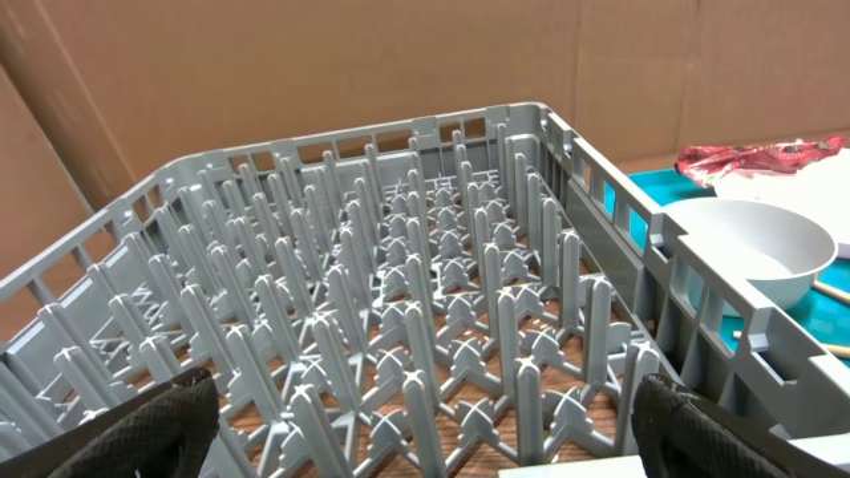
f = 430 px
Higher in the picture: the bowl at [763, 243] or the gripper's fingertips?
The bowl at [763, 243].
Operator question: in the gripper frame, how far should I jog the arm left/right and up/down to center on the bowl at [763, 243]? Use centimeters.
Right 28.1 cm, then down 8.8 cm.
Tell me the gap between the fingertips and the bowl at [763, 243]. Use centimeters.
38.6 cm.
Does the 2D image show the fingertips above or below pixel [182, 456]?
Above.
